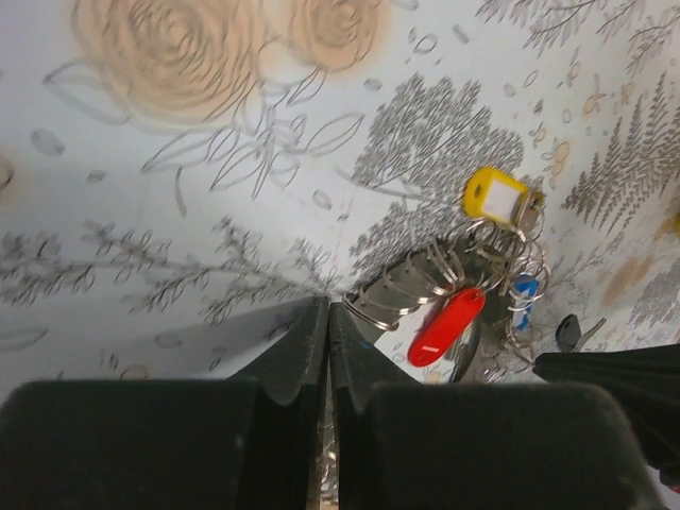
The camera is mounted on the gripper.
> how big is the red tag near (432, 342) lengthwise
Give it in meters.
0.048m
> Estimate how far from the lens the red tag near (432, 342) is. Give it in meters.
0.192m
